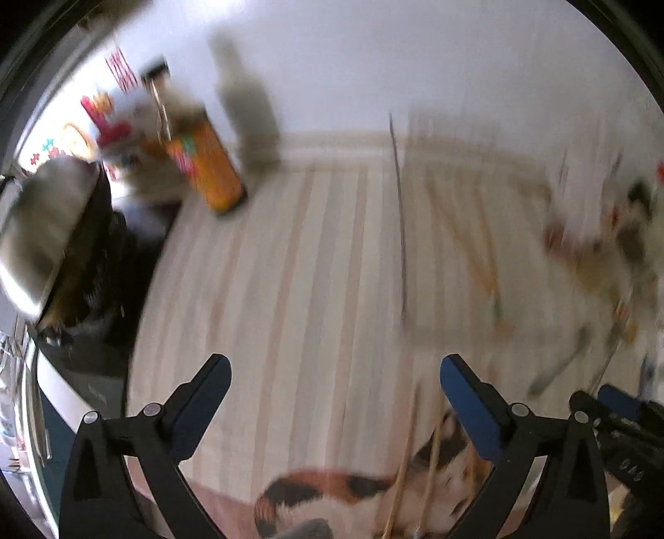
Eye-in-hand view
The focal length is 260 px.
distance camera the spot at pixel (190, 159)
23.4cm

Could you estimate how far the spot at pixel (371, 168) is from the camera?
34.4cm

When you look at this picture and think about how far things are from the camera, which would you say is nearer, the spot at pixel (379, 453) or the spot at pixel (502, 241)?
the spot at pixel (379, 453)

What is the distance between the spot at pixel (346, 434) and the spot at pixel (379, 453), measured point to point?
4.1cm

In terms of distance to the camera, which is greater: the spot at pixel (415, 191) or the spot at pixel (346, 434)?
the spot at pixel (415, 191)

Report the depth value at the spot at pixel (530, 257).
26.5cm

